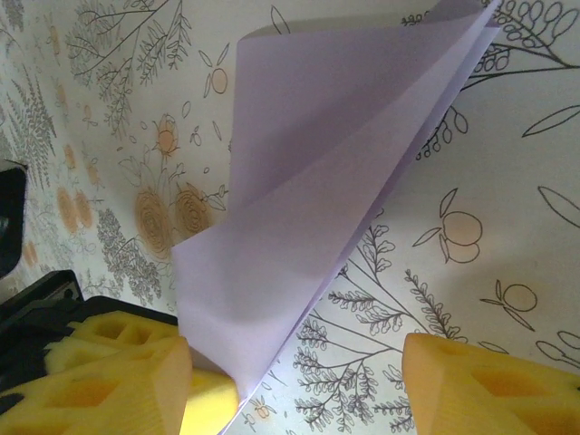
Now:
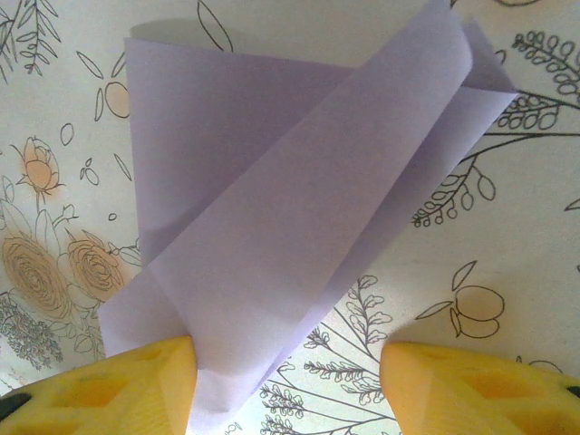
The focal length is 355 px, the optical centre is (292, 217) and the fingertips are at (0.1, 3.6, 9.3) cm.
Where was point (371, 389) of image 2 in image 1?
[379, 318]
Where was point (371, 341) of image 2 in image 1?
[379, 269]
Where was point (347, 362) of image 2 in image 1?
[361, 291]
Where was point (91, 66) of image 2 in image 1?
[205, 59]
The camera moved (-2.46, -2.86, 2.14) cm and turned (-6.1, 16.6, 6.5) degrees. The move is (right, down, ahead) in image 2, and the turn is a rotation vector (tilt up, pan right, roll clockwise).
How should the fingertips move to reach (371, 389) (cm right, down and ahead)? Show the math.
In image 1: (379, 318)
Lens distortion: small
Without the rotation = (379, 318) rotated by (6.1, -16.6, -6.5) degrees = (282, 271)
Parallax in y = 271 − 389 = -118 px
Pixels from centre = 271 − 217 = 54 px
Depth = (focal length × move down − pixels from centre × move ahead) ÷ parallax = (355 × (-2.86) − 54 × 2.14) ÷ (-118) = (-1015.3 − 115.56) ÷ (-118) = -1130.86 ÷ (-118) = 9.6 cm
Right of the camera = (x − centre x) × depth ÷ focal length = (371 − 292) × 9.6 ÷ 355 = 2.1 cm
Down from the camera = (y − centre y) × depth ÷ focal length = (389 − 217) × 9.6 ÷ 355 = 4.7 cm
Offset = (right, down, depth) − fingertips = (2.1, 4.7, 9.6) − (0.1, 3.6, 9.3) = (2.0, 1.1, 0.3) cm
Is that point where the fingertips would close? maybe
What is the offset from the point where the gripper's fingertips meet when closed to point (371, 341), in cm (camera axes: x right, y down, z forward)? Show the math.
In image 1: (379, 269)
Lens distortion: small
Without the rotation = (379, 269) rotated by (6.1, -16.6, -6.5) degrees = (277, 226)
Parallax in y = 226 − 341 = -115 px
Pixels from centre = 226 − 217 = 9 px
Depth = (focal length × move down − pixels from centre × move ahead) ÷ parallax = (355 × (-2.86) − 9 × 2.14) ÷ (-115) = (-1015.3 − 19.26) ÷ (-115) = -1034.56 ÷ (-115) = 9.0 cm
Right of the camera = (x − centre x) × depth ÷ focal length = (371 − 292) × 9.0 ÷ 355 = 2.0 cm
Down from the camera = (y − centre y) × depth ÷ focal length = (341 − 217) × 9.0 ÷ 355 = 3.1 cm
Offset = (right, down, depth) − fingertips = (2.0, 3.1, 9.0) − (0.1, 3.6, 9.3) = (1.9, -0.5, -0.3) cm
Is that point where the fingertips would close? yes
